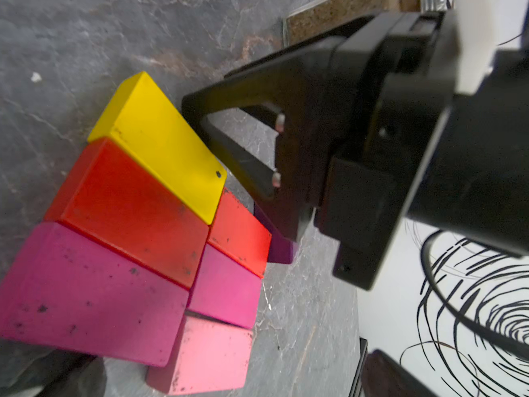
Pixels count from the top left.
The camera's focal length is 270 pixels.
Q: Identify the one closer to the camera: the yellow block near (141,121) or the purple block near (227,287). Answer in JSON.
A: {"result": "yellow block"}
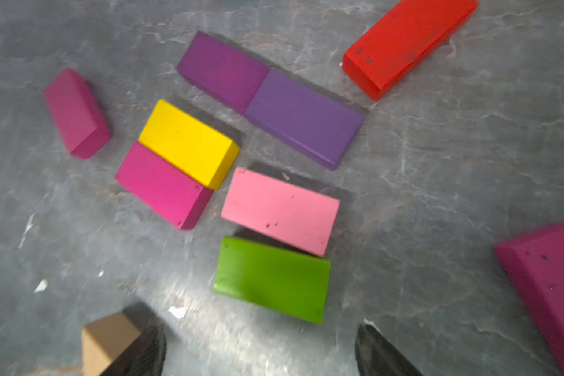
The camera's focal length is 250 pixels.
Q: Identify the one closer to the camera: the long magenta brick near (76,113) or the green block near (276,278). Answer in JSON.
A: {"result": "green block"}
